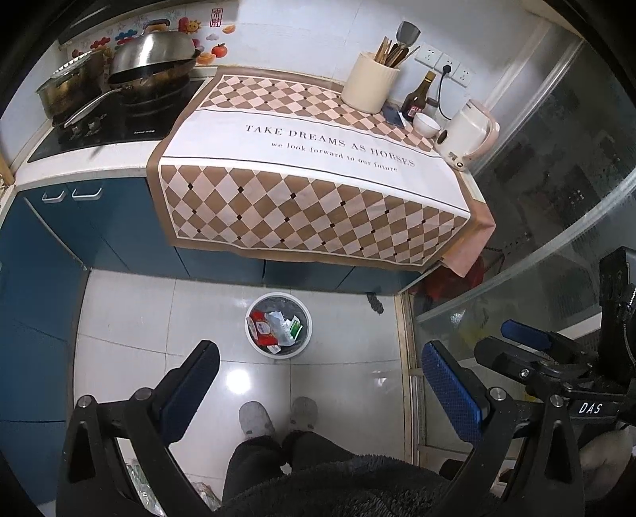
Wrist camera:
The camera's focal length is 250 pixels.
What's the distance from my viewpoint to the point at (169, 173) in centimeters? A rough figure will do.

42cm

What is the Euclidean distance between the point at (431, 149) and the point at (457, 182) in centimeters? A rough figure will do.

15cm

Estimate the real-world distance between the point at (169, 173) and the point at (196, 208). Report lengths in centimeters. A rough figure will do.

12cm

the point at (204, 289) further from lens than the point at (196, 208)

yes

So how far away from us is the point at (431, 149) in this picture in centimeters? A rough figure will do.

68cm

